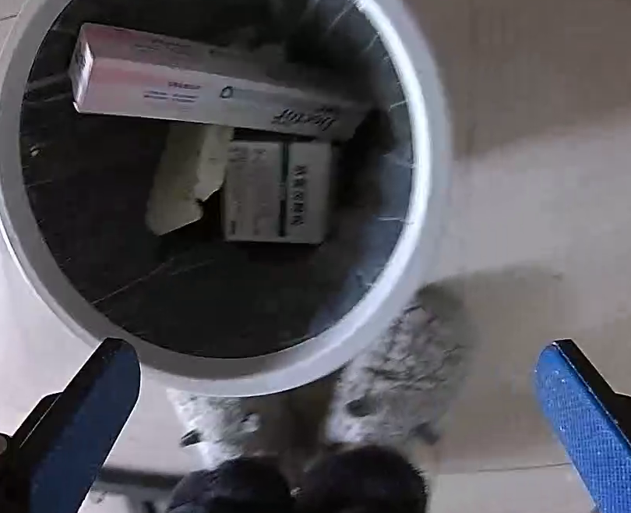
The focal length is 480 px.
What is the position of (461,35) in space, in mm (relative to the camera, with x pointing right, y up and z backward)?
(139, 209, -405)

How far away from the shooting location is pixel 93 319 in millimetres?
255

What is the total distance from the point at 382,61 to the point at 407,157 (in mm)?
48

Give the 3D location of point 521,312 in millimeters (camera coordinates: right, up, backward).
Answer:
(226, -65, -493)

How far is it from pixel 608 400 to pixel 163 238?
302 mm

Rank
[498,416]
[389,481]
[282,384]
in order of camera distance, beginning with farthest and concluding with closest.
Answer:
[498,416], [389,481], [282,384]

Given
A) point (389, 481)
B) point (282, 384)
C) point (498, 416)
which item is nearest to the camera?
point (282, 384)

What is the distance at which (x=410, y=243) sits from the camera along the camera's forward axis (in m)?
0.210

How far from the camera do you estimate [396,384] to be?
0.459 m

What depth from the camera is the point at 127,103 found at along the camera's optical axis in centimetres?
23.4

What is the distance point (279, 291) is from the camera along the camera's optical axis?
31.0cm

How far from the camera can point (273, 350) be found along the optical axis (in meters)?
0.252

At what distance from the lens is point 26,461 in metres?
0.068

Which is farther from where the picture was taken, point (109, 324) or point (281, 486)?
point (281, 486)

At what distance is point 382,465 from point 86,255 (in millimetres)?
338

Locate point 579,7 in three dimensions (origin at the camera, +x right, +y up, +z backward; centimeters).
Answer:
(26.2, 24.2, -37.4)

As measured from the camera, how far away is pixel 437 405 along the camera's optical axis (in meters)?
0.465

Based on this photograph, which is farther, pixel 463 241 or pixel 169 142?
pixel 463 241

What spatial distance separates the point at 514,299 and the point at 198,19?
16.36 inches

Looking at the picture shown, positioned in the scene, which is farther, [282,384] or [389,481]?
[389,481]

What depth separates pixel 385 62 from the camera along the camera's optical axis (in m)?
0.213

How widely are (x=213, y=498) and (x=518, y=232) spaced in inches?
16.25

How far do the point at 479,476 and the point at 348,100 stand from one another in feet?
1.728
